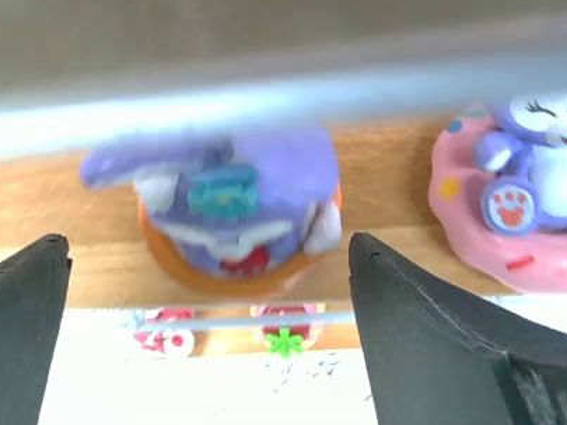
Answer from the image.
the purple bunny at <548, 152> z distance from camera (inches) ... 5.5
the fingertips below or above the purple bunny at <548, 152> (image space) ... below
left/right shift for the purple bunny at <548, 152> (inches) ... 3.5 to the right
